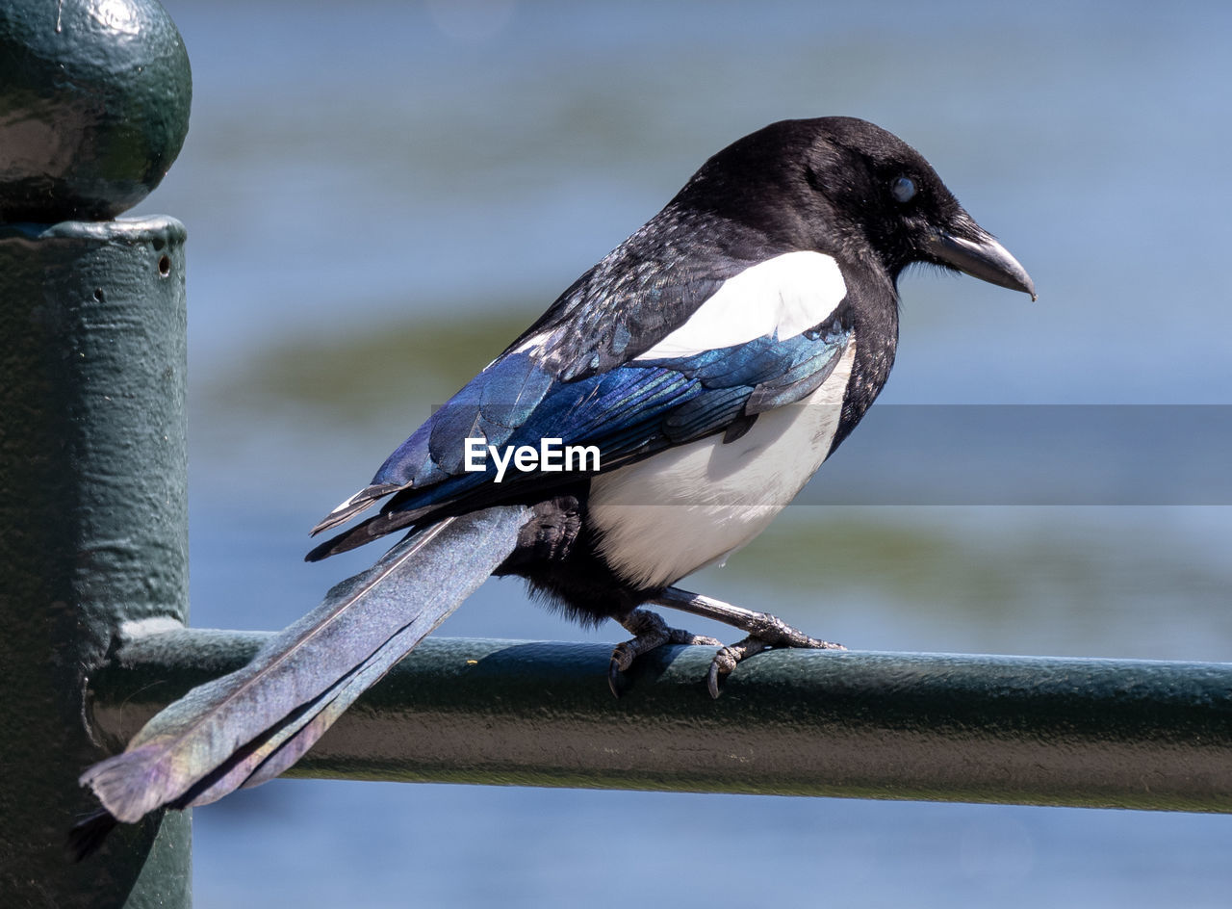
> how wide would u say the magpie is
4.9 inches
